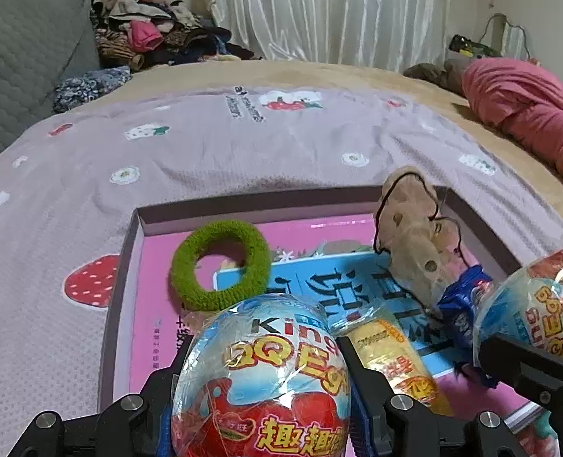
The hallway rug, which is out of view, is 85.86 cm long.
Which of the pink tray at x=116, y=301 and the wrapped toy egg at x=260, y=420 is at the front, depth-wise?
Answer:
wrapped toy egg
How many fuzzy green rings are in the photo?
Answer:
There is one fuzzy green ring.
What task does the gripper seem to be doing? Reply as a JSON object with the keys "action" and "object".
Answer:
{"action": "picking up or placing", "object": "round item in a shiny printed wrapper"}
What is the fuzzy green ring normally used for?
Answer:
Tying up hair
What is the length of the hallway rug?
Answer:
The hallway rug is 85.86 cm long.
